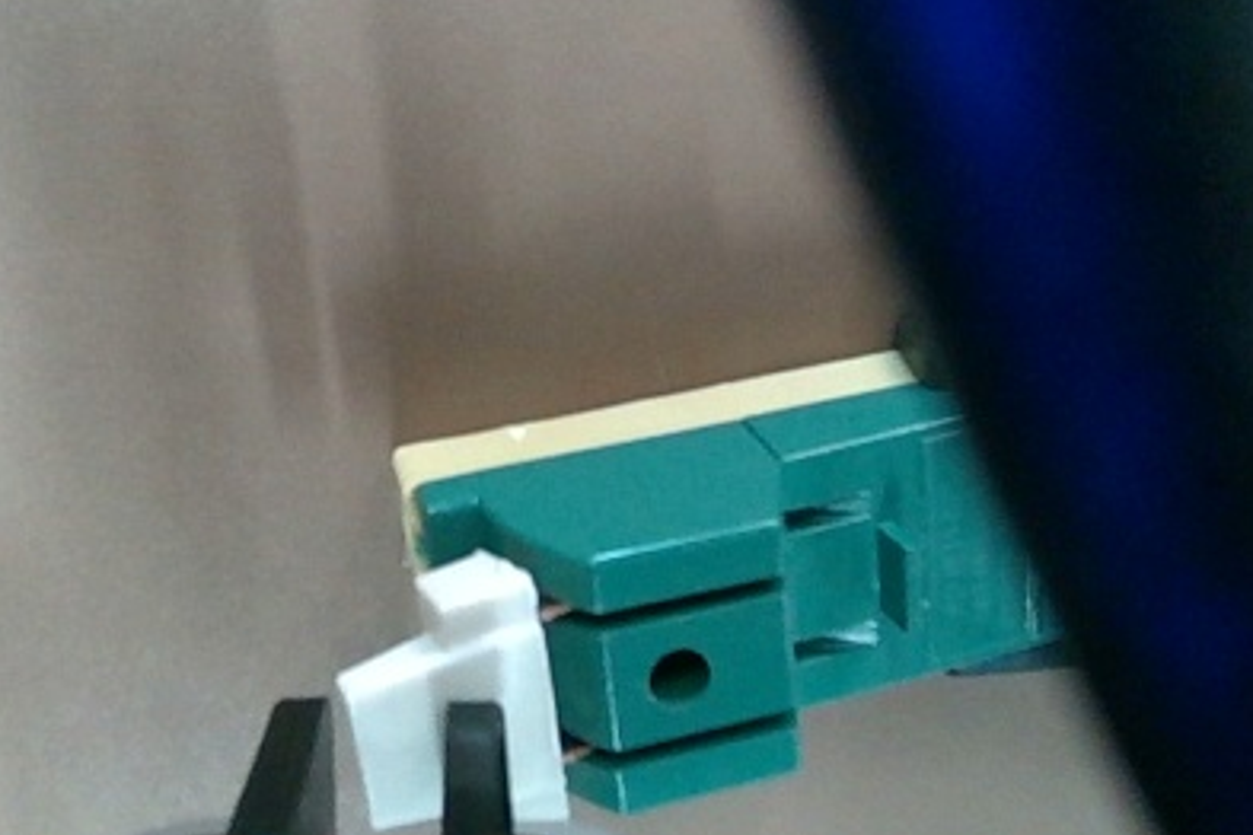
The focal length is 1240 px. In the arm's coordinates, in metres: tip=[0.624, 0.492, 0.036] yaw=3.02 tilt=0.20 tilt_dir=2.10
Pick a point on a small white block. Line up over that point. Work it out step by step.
Small white block: at (476, 648)
Going straight down, the gripper lands at: (379, 775)
Gap right in the picture ≈ 0.013 m
Gap up in the picture ≈ 0.019 m
Picture right, in the arm's axes = (cos(yaw), sin(yaw)) = (cos(3.02), sin(3.02)) = (-0.993, 0.121)
Picture up, in the arm's axes = (-sin(yaw), cos(yaw)) = (-0.121, -0.993)
Move = gap right × picture right + gap up × picture up = 0.013 × (-0.993, 0.121) + 0.019 × (-0.121, -0.993) = (-0.015, -0.017) m
New position = tip + move = (0.624, 0.492) + (-0.015, -0.017) = (0.609, 0.475) m
Distance to move = √((-0.015)² + (-0.017)²) = 0.023 m
Lined up before moving (within 0.02 m)? 0.023 ≥ 0.02, so no
